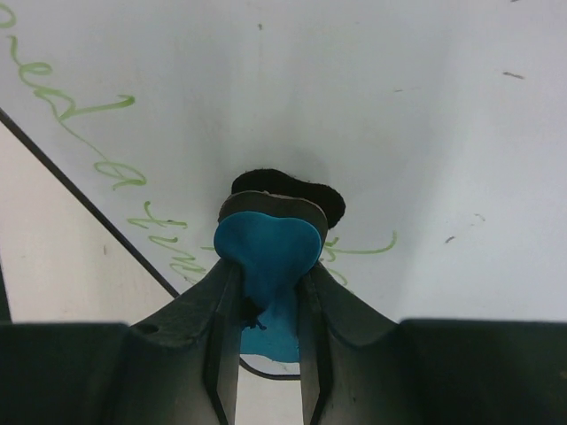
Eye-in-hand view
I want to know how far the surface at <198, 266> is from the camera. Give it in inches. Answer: About 9.0 inches from the camera.
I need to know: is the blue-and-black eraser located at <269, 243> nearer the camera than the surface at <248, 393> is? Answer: Yep
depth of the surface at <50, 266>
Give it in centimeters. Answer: The camera is 21.5 centimeters from the surface at <50, 266>.
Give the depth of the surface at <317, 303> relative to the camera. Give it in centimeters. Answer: I'd estimate 9.4 centimeters.
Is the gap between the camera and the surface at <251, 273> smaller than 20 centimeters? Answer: Yep
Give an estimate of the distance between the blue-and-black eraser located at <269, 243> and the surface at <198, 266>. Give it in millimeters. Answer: Roughly 123 millimeters.
